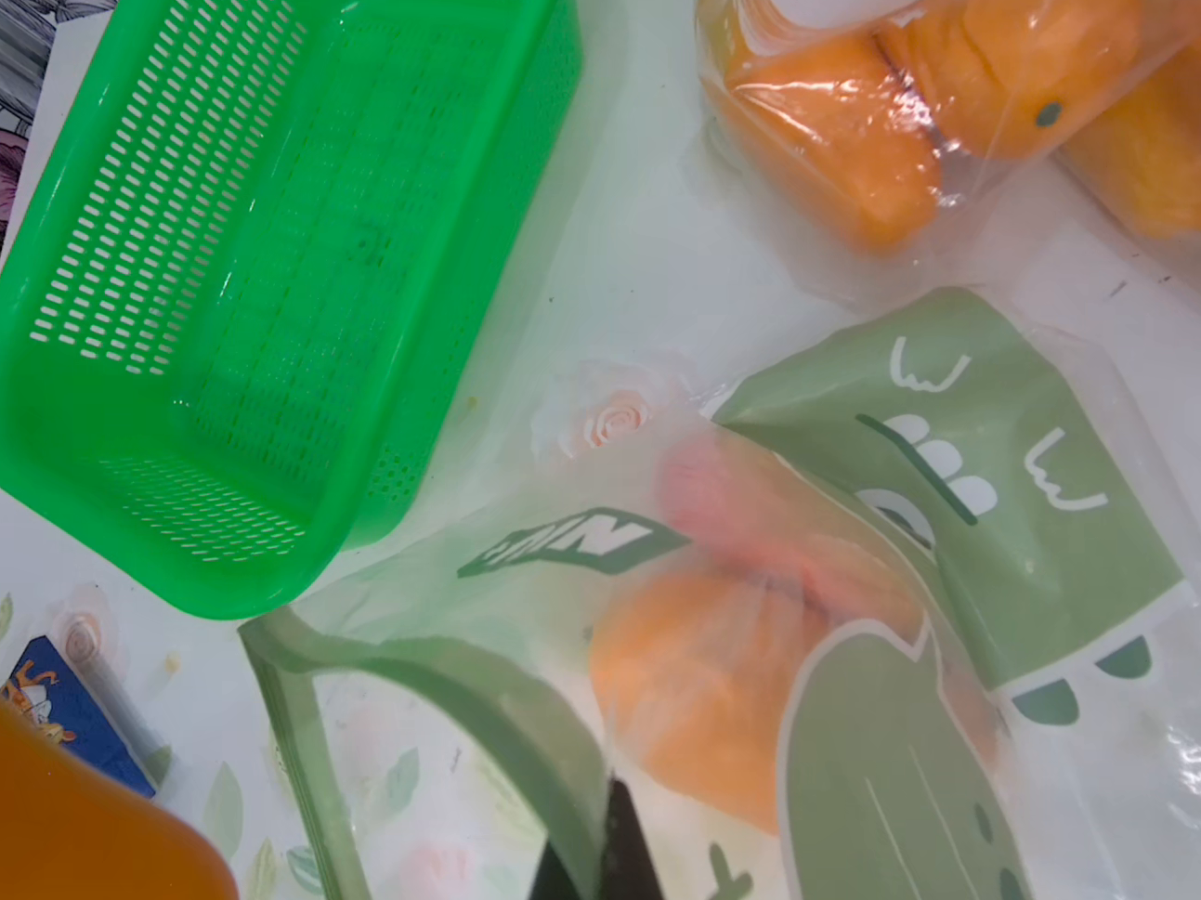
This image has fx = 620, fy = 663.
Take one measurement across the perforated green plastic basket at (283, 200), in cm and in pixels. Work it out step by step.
Physical span ≈ 24.5 cm
Edges: (71, 114), (496, 282)
Apparent span = √((496 − 71)² + (282 − 114)²) = 457 px
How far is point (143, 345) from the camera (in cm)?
37.6
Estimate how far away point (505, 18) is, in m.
0.366
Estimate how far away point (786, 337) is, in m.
0.296
